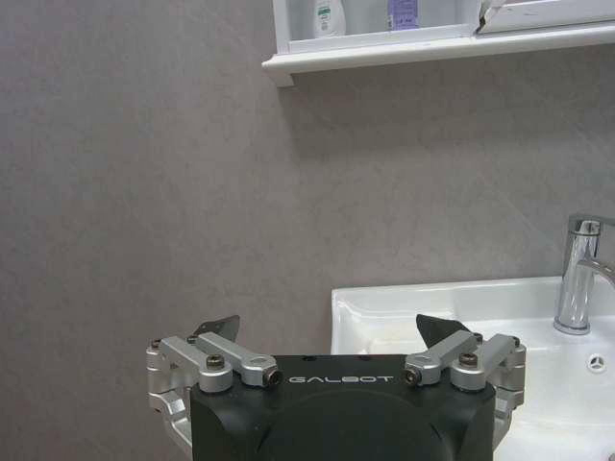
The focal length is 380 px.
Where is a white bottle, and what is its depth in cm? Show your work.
Position in the image: (330, 18)
Edges: (314, 19), (345, 19)
Size in the image = 345 − 314 = 31 px
True size ≈ 4.4 cm
Distance = focal length × true size ÷ size in the image = 380 × 4.4 ÷ 31 = 53.9 cm
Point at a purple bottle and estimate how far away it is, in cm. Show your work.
Position in the image: (406, 16)
Edges: (388, 15), (417, 15)
Size in the image = 417 − 388 = 29 px
True size ≈ 4.1 cm
Distance = focal length × true size ÷ size in the image = 380 × 4.1 ÷ 29 = 53.7 cm
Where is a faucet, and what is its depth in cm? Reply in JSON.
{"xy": [581, 263], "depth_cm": 57.8}
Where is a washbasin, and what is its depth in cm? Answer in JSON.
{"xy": [564, 422], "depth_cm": 56.2}
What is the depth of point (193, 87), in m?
0.649
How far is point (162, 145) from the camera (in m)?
0.674
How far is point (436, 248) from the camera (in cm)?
68.2
